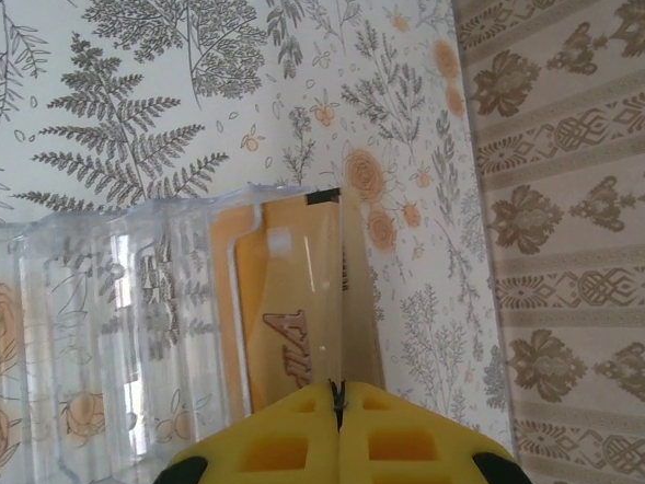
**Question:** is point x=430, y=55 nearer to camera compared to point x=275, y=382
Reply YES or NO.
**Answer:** NO

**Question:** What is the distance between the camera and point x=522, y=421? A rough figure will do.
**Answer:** 417 mm

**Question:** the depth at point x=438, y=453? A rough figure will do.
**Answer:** 64 mm

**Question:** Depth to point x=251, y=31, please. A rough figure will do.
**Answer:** 267 mm

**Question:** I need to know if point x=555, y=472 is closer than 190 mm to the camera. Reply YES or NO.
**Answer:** NO

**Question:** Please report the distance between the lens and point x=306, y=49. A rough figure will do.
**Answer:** 294 mm

